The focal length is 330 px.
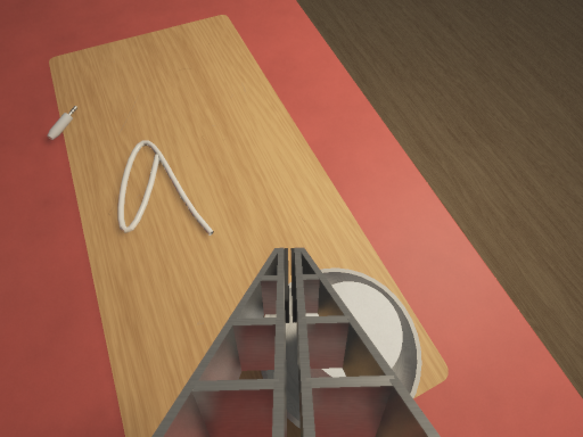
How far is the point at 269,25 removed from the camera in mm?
423

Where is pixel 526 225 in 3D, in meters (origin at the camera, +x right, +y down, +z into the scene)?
(0.957, 0.030, 1.339)

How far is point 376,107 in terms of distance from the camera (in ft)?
5.345

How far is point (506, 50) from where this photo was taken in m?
1.853

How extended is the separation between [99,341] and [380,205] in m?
0.254

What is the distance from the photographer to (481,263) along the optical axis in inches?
10.97

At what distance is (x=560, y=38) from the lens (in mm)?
1915

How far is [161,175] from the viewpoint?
0.312 metres

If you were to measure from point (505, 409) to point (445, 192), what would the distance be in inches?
51.37

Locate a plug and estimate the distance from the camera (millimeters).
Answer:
(60, 124), 329 millimeters

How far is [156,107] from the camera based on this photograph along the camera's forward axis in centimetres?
35.2

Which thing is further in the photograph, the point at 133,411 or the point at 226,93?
the point at 226,93

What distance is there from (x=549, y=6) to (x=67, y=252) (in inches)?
113.31

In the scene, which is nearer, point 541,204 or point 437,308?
point 437,308

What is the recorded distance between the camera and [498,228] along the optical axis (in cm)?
133.2

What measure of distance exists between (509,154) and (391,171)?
1.513m

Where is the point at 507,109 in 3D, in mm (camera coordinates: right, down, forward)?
(1075, -542, 1640)

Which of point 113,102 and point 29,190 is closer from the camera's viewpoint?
point 29,190
